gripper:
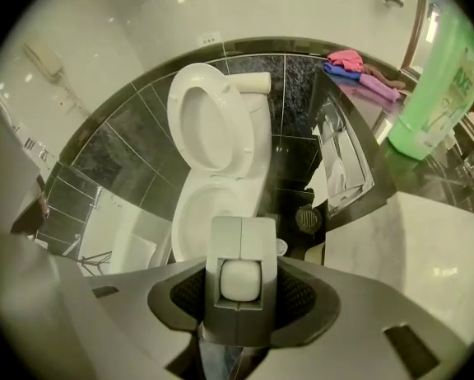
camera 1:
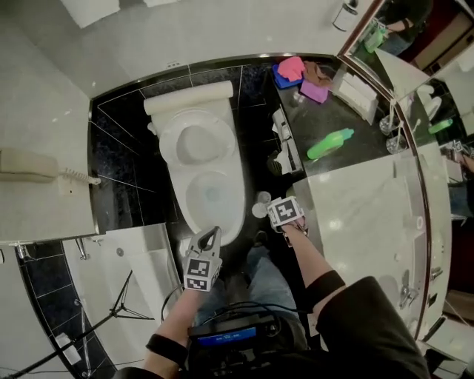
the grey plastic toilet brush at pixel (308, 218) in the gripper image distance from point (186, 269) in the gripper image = 92 centimeters
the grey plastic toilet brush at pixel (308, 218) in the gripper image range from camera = 79 centimeters
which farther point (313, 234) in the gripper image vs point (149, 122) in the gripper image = Point (313, 234) in the gripper image
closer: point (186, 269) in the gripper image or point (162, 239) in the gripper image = Point (186, 269) in the gripper image
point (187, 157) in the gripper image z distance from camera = 55 centimeters
